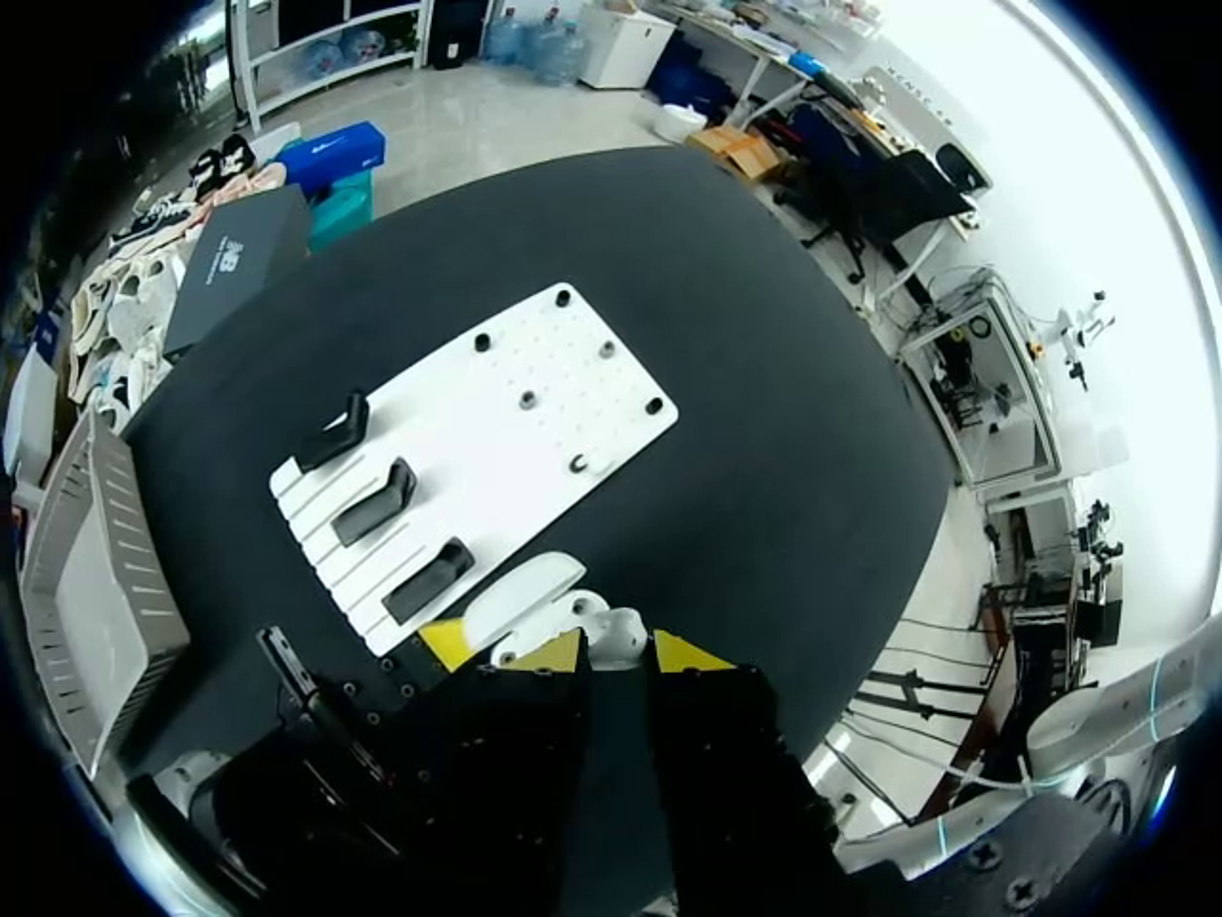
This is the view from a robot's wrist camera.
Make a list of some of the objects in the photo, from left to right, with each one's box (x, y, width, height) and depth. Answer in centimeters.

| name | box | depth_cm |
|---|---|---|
| white pegboard | [269, 283, 409, 372] | 28.2 |
| cardboard box | [687, 126, 94, 57] | 151.7 |

